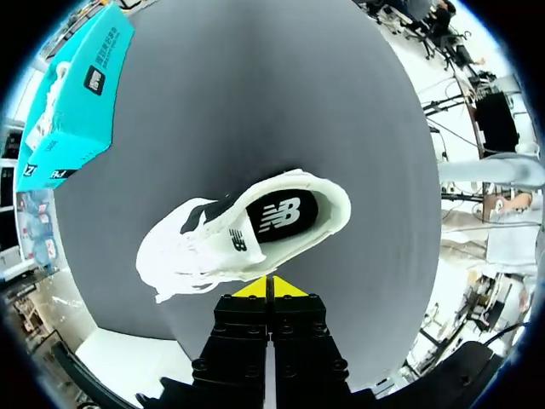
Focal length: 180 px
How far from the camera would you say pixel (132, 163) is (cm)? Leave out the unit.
22.7
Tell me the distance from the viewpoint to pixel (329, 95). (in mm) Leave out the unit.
250
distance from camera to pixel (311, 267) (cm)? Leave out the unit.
27.2
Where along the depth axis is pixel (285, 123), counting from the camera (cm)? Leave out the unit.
24.8
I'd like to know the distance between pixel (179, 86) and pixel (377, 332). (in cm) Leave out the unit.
67.8
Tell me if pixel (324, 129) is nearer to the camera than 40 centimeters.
Yep.
